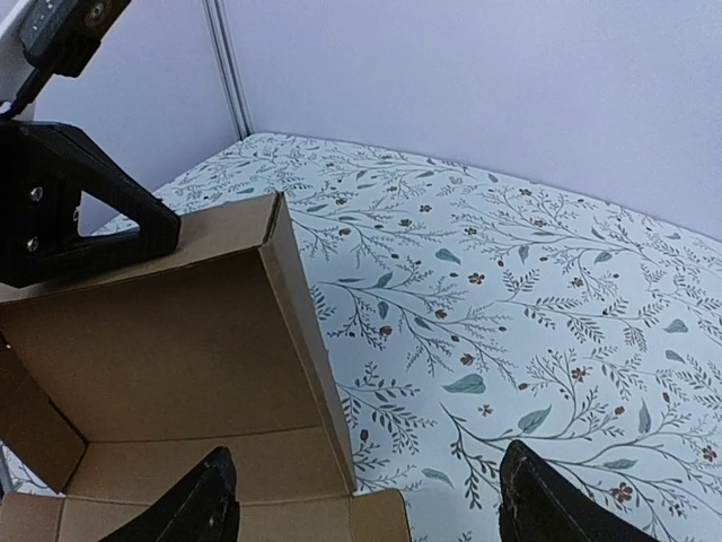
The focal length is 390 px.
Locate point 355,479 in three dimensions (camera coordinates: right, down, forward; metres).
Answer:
(-0.005, 0.143, 0.235)

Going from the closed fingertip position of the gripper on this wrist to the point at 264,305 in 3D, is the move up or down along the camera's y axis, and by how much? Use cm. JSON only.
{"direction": "up", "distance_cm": 3.2}

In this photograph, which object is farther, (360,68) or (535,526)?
(360,68)

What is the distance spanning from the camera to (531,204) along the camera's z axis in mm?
464

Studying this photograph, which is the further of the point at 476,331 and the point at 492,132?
the point at 492,132

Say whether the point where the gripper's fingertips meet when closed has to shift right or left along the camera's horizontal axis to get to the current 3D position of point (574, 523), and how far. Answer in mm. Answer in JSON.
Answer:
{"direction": "right", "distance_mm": 38}

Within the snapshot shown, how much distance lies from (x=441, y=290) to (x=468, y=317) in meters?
0.043

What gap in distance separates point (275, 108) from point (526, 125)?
0.514 meters

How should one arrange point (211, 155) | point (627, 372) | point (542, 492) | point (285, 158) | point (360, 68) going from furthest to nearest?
1. point (211, 155)
2. point (285, 158)
3. point (360, 68)
4. point (627, 372)
5. point (542, 492)

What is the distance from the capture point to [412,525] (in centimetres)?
21.0

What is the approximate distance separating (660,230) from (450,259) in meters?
0.295

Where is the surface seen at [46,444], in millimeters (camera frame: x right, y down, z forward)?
(-262, 145, 220)

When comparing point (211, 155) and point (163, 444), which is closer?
point (163, 444)

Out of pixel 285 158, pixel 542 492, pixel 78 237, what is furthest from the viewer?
pixel 285 158

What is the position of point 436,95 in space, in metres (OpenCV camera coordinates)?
(0.110, -0.259, 0.529)

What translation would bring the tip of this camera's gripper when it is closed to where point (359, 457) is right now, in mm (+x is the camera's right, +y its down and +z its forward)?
(-4, 83, 160)

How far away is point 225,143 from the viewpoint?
2.696 ft

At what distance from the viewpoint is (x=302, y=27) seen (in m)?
0.582

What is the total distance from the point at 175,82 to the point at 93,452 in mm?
693

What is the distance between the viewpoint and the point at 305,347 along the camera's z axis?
0.159 m

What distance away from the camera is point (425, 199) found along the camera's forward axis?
1.650 ft

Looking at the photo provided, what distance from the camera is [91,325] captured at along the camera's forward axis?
20.4 centimetres

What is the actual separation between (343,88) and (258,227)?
0.556 meters

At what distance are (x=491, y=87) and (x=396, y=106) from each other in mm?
167

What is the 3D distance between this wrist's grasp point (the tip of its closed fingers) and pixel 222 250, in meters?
0.094

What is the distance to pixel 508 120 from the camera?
484 millimetres

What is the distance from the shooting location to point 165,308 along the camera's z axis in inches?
8.03
